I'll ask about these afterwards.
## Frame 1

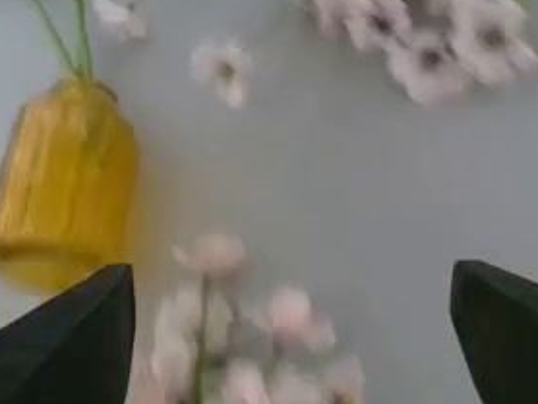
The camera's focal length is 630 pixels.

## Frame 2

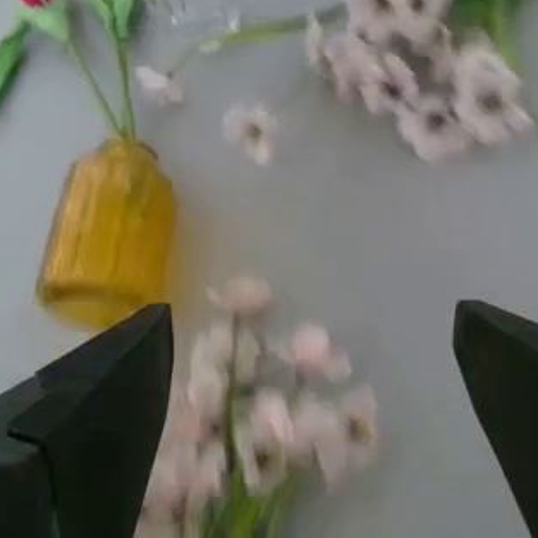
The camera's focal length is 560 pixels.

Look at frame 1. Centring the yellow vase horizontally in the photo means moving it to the right.
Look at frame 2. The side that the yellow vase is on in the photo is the left.
